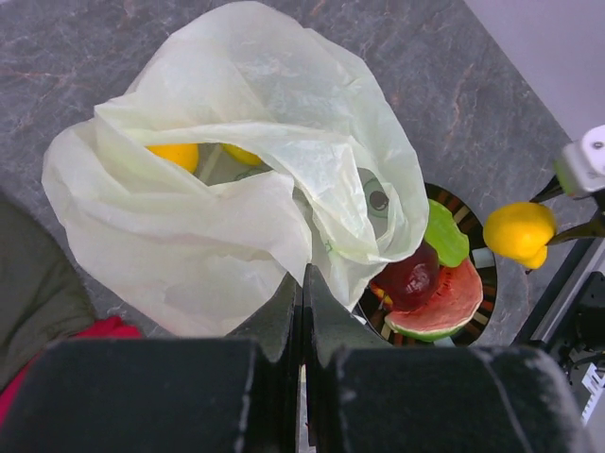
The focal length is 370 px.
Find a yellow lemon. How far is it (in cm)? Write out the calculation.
Location: (517, 230)
Edge pixels: (509, 257), (530, 202)
Apparent size = √((530 − 509)² + (257 − 202)²) = 59 px
True size ≈ 6.6 cm
Depth = focal length × true size ÷ apparent size = 370 × 6.6 ÷ 59 = 41.4 cm
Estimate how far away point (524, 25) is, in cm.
62.5
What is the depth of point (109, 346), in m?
0.03
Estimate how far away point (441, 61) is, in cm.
58.8
